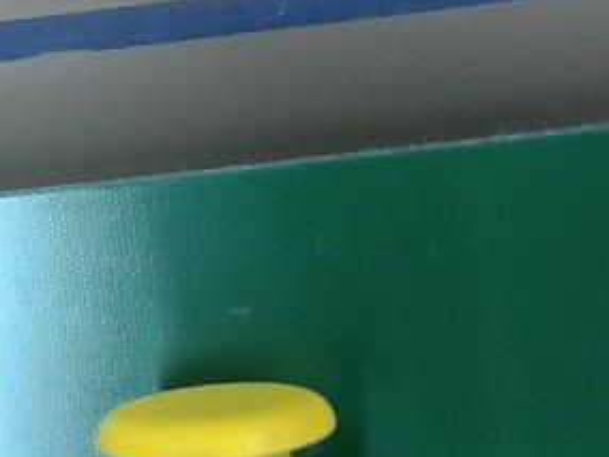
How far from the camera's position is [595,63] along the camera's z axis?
0.819 ft

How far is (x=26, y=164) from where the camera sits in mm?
256

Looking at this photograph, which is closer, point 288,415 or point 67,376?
point 288,415

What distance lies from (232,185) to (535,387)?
0.213 feet

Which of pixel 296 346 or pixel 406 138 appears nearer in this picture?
pixel 296 346

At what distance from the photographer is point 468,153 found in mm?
178

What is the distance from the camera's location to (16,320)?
0.183 meters

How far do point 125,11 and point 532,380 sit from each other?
14.1 cm

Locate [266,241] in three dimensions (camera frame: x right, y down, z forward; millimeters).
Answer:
(-7, 2, 180)

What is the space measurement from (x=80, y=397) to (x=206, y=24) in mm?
111

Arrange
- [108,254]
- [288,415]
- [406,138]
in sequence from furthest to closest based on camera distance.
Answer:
1. [406,138]
2. [108,254]
3. [288,415]

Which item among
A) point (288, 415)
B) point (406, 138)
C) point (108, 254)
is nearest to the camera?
point (288, 415)

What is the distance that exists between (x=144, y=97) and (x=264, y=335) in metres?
0.097

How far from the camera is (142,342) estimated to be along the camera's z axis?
182mm

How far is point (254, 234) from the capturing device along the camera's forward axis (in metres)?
0.180

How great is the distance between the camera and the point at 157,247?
181 millimetres

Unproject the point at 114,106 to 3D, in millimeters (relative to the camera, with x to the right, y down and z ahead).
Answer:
(-48, -31, 255)

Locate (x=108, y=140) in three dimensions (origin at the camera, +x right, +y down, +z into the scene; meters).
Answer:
(-0.050, -0.022, 0.255)

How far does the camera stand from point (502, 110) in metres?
0.250

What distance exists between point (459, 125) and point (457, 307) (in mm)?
82

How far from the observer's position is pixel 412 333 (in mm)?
180

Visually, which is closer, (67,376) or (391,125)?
(67,376)

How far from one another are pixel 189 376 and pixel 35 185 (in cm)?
9.6
